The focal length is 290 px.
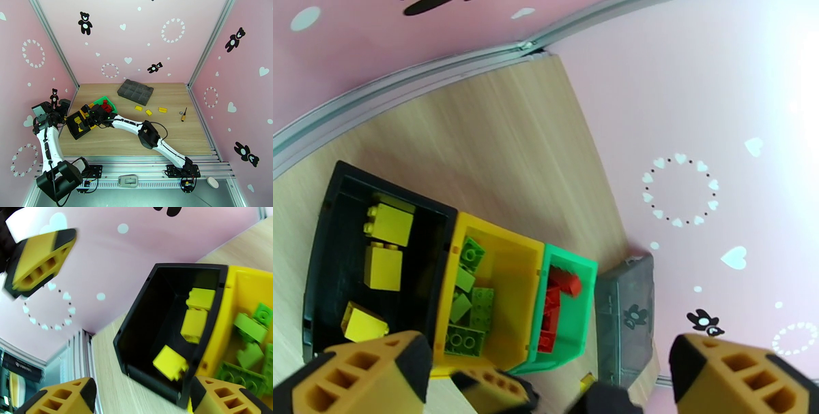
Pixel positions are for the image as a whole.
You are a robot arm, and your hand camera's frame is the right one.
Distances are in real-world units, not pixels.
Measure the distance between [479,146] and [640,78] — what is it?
31.7 cm

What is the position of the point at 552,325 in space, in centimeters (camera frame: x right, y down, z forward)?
(0.6, 16.8, 40.2)

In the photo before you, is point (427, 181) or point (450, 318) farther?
point (427, 181)

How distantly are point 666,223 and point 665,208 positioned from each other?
0.125 ft

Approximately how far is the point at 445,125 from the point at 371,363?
308 mm

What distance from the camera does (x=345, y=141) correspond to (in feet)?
0.750

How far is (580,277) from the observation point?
0.416m

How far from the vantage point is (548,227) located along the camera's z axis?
1.518 ft

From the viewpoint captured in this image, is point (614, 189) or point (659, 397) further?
point (659, 397)

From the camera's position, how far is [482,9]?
0.839 feet

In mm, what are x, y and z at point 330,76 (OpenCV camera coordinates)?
(-216, -135, 191)

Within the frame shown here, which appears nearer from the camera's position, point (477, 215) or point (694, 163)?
point (477, 215)

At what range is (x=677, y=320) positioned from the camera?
737 mm

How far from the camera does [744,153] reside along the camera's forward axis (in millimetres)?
425

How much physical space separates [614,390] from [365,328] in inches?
8.53

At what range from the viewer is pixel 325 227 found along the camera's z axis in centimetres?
15.5

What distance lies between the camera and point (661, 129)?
0.496 m
